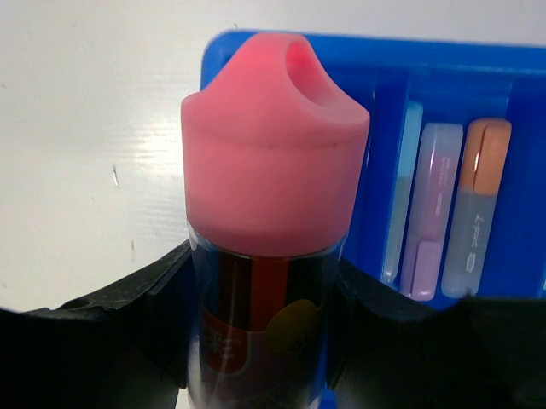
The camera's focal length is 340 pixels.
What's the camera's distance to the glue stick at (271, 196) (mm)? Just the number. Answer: 86
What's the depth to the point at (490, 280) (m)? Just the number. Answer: 0.216
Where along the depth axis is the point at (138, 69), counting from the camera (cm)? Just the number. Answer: 22.0
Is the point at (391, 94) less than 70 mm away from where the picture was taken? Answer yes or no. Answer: No
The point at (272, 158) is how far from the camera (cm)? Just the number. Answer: 8.3
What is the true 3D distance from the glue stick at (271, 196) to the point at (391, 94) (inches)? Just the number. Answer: 5.1
